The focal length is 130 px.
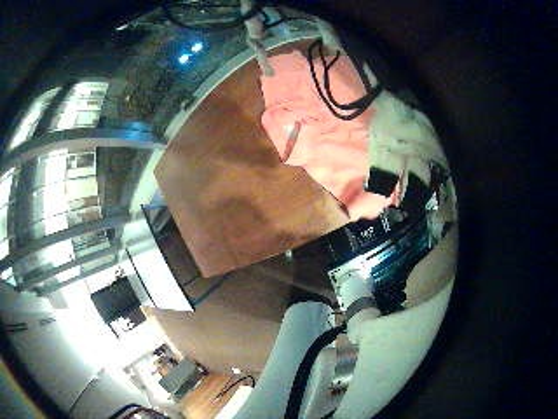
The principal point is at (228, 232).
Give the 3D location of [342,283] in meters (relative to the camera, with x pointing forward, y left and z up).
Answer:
(0.300, -0.357, -0.158)

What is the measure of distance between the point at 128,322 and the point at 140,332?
0.764 m

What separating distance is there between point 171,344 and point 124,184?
632.3cm

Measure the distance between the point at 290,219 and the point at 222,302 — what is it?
1.732m

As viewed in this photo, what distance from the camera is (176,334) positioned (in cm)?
336.6

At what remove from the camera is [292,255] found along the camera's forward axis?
3.439ft

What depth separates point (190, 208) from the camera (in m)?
0.504

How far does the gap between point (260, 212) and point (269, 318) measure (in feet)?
5.023

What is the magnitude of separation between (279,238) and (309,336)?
856mm

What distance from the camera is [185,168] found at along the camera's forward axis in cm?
46.9

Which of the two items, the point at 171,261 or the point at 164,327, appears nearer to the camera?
the point at 171,261

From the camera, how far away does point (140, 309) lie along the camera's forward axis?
4.473 m

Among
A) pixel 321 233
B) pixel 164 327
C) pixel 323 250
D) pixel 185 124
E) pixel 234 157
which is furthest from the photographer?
pixel 164 327

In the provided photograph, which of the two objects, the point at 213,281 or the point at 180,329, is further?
the point at 180,329

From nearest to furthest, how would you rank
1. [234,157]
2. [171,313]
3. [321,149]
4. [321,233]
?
[321,149], [321,233], [234,157], [171,313]

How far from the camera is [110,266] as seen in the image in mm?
2996

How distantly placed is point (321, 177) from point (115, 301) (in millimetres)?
5323

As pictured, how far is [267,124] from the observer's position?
0.907 feet

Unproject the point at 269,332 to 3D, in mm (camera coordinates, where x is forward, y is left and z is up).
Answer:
(1406, -560, -1323)

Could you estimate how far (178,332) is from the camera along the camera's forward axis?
3196 millimetres

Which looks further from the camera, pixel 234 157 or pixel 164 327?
pixel 164 327

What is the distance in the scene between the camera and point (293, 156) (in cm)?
25.8

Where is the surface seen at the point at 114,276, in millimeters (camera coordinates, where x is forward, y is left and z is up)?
(3006, 3370, -1329)
